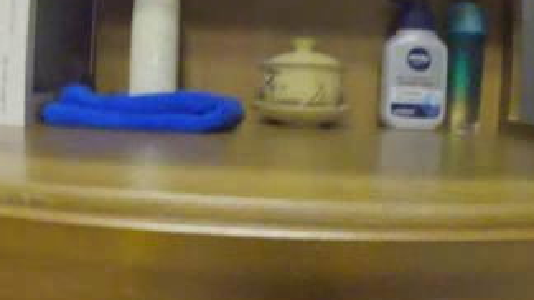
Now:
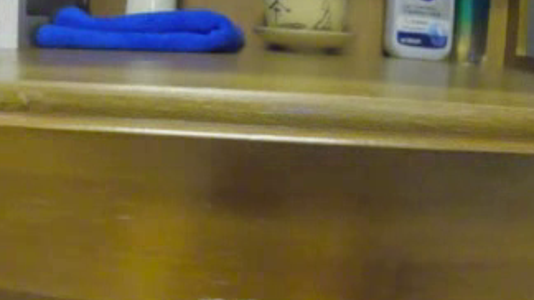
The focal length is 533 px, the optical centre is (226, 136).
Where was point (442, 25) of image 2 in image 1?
[435, 95]
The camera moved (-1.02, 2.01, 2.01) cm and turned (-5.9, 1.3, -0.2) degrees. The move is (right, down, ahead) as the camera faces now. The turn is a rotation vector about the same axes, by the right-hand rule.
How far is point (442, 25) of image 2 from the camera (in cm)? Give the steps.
Match in image 1: (435, 95)
Lens distortion: too large to triangulate
Depth by eye: about 43.6 cm
